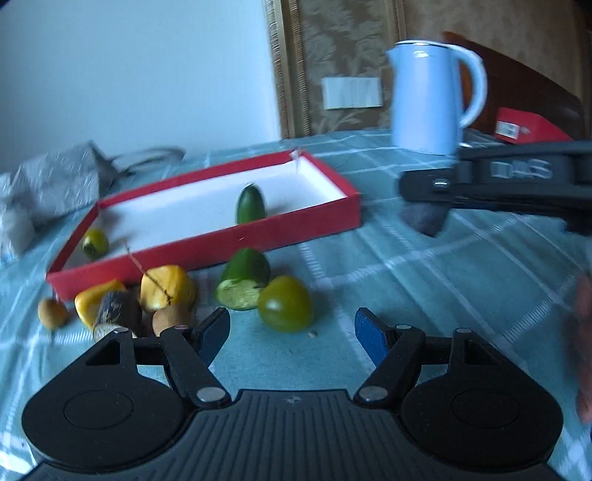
How far off is the blue kettle at <428, 119> from whoever took this picture in centimetres?

44

How wide must the gripper open to fit around the green tomato at <284, 304> in centimetres?

3

i need the depth for the green tomato at <284, 304>
I need it in centimetres.

16

